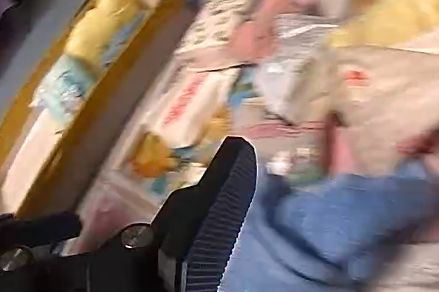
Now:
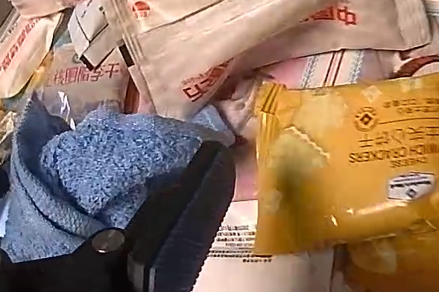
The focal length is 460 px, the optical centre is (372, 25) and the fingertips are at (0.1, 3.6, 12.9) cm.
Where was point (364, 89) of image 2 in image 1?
out of view
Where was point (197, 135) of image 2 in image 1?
[433, 192]
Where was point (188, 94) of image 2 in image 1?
[404, 153]
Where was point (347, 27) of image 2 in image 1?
out of view
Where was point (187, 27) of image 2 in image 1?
[403, 96]
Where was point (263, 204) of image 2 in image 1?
out of view
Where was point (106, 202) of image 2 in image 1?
[351, 253]
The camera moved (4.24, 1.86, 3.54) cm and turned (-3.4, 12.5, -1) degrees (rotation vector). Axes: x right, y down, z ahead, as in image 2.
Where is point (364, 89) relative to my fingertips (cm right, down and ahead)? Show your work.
In image 1: out of view, so can't triangulate
Depth ~ 14.8 cm
Right of the camera = (x - centre x) * depth / focal length = (364 - 372) * 14.8 / 460 = -0.3 cm
Down from the camera = (y - centre y) * depth / focal length = (89 - 25) * 14.8 / 460 = 2.1 cm
From the fingertips = (right, down, depth) - fingertips = (-0.3, 2.1, 14.8) - (0.1, 3.6, 12.9) = (-0.4, -1.5, 1.9) cm
Would closing now pinch that exact spot? no
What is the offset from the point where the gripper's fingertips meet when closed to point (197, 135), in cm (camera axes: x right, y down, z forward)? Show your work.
In image 1: (433, 192)
Lens distortion: too large to triangulate
Depth ~ 14.8 cm
Right of the camera ~ -6.1 cm
Down from the camera ~ 3.8 cm
From the fingertips = (right, down, depth) - fingertips = (-6.1, 3.8, 14.8) - (0.1, 3.6, 12.9) = (-6.2, 0.2, 1.9) cm
Would closing now pinch that exact spot? no
